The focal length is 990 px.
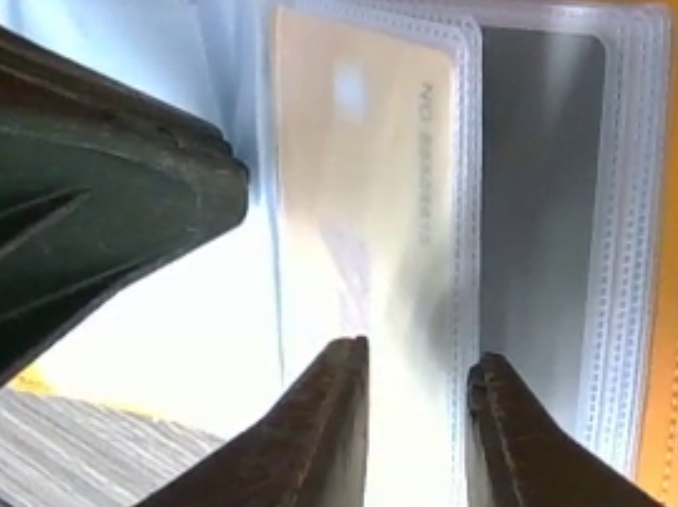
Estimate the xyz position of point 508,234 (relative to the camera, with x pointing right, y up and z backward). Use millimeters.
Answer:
(30, 3, -171)

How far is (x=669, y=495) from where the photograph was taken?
0.175 meters

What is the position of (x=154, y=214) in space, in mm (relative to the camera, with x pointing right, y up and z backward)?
(-31, 7, -171)

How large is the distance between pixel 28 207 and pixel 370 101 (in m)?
0.060

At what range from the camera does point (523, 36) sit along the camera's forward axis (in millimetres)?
159

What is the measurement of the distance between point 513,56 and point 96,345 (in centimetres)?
11.8

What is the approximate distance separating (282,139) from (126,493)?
114mm

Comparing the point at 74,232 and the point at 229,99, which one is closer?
the point at 74,232

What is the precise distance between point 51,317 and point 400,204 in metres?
0.062

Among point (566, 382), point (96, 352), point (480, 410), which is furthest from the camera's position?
point (96, 352)

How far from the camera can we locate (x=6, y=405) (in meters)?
0.263

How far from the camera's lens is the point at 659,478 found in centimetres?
17.4

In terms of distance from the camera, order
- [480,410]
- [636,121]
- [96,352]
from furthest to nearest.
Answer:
1. [96,352]
2. [636,121]
3. [480,410]

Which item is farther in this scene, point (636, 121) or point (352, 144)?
point (352, 144)

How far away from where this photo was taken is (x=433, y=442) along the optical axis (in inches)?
7.68

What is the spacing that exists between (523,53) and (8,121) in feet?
0.261

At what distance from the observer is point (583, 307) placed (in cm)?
16.9

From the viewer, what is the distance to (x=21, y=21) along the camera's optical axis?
20.3 centimetres

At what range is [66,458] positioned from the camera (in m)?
0.259

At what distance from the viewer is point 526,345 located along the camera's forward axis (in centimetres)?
17.7

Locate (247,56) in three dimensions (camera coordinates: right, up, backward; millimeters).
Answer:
(-17, 36, -184)

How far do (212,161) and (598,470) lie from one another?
9.9 centimetres
